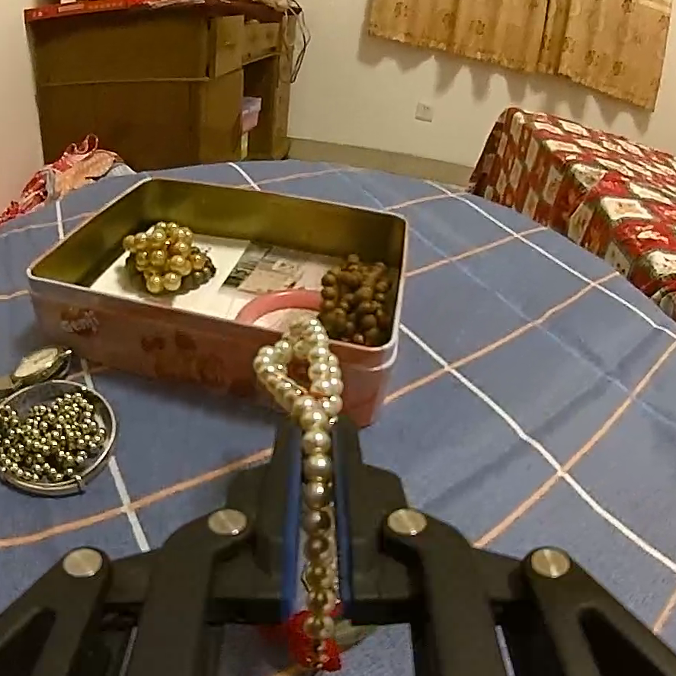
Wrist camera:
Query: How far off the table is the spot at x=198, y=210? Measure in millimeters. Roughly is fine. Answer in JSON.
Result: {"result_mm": 27}
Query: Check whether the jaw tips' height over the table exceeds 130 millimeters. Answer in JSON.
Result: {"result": false}
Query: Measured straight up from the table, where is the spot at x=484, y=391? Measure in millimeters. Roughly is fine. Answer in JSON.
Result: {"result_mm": 0}
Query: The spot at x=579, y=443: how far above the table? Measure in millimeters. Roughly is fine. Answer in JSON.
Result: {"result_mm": 0}
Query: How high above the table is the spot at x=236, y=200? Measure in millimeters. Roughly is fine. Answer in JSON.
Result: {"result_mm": 39}
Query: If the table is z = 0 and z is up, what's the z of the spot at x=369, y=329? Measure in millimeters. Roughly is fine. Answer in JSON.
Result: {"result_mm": 25}
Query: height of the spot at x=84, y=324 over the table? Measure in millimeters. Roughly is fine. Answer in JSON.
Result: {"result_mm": 27}
